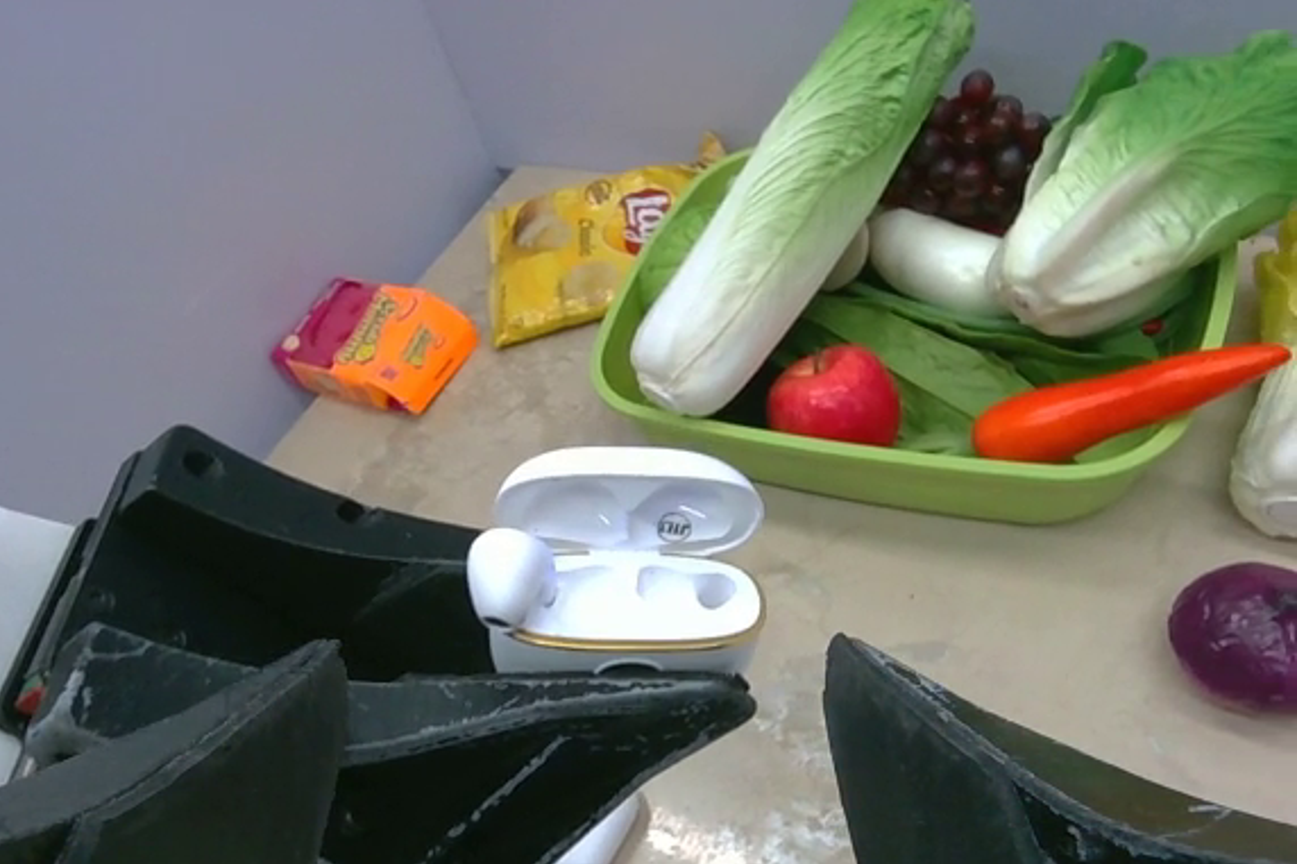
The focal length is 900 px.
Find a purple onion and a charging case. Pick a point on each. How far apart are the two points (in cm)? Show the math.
Purple onion: pixel (1234, 622), depth ~ 40.5 cm
Charging case: pixel (633, 520), depth ~ 17.9 cm
Difference in the image plane ~ 29.0 cm
Depth difference = 40.5 - 17.9 = 22.6 cm
Total distance = sqrt(difference in the image plane**2 + depth difference**2) = sqrt(29.0**2 + 22.6**2) = 36.8 cm
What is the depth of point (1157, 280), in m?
0.457
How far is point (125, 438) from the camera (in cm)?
71.4
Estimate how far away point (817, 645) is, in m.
0.519
